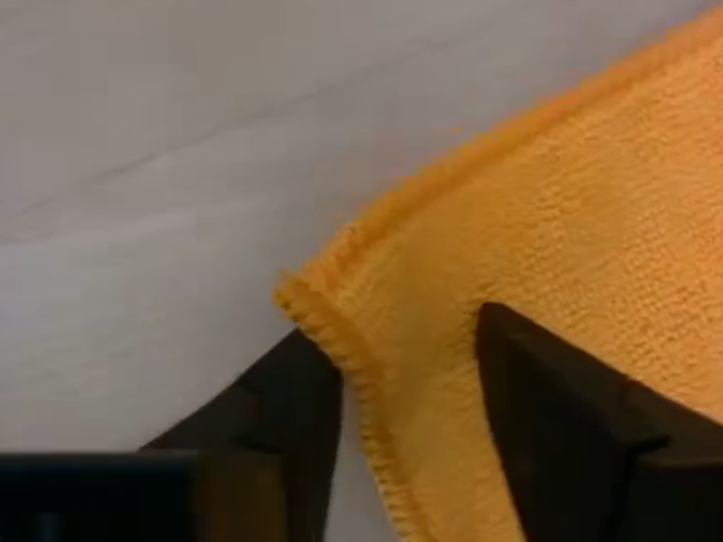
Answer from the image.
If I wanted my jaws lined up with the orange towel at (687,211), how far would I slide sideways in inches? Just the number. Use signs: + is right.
+2.0
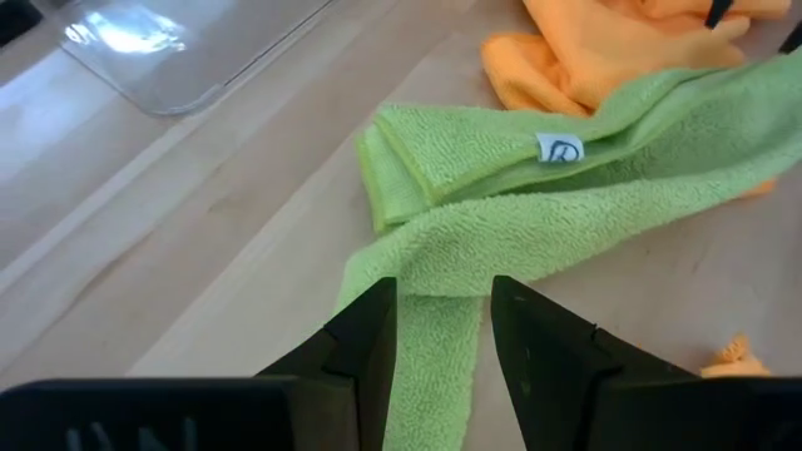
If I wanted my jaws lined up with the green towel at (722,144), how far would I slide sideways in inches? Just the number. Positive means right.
+5.7
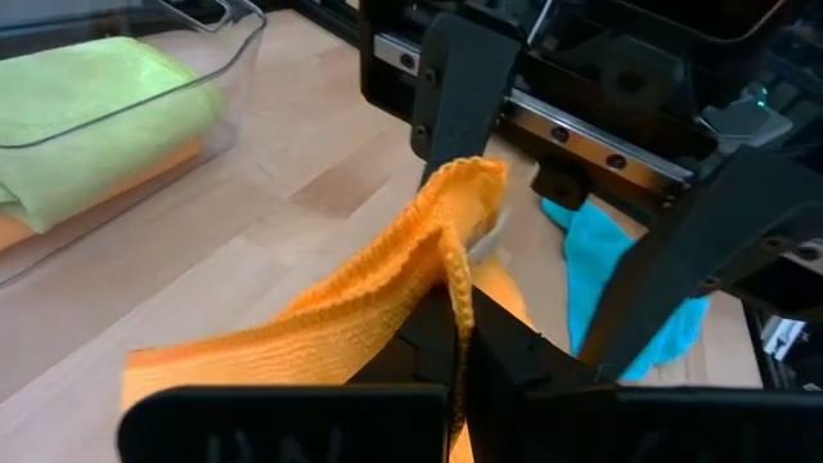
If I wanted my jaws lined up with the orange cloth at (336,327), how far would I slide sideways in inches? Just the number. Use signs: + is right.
-1.2
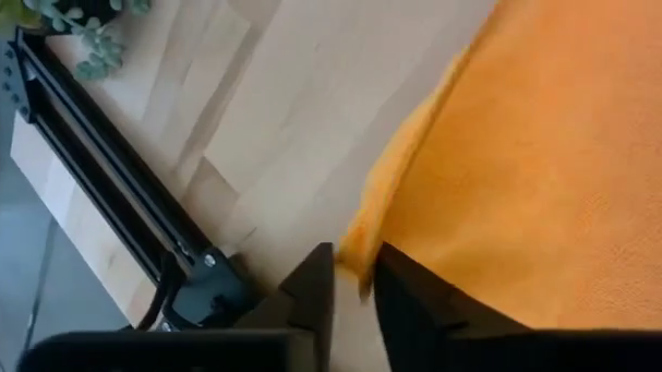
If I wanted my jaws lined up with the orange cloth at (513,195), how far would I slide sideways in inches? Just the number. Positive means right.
+3.4
